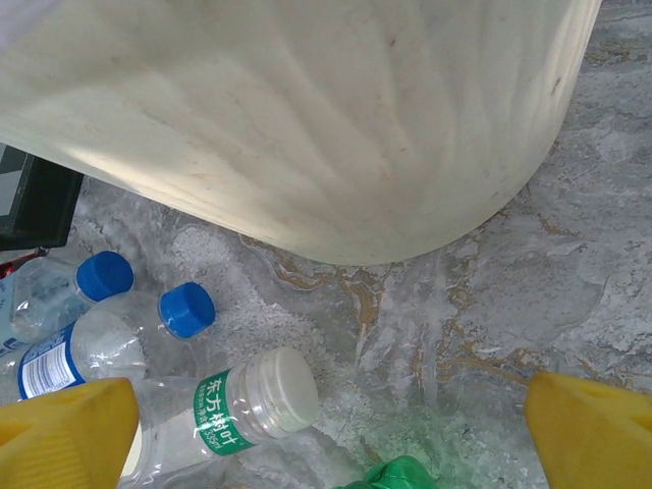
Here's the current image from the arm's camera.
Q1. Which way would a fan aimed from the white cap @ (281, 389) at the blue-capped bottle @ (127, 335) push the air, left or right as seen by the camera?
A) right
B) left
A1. B) left

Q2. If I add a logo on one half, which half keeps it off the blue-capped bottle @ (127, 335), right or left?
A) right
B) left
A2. A) right

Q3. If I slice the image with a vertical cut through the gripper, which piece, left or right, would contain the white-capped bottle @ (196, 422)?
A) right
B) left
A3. B) left

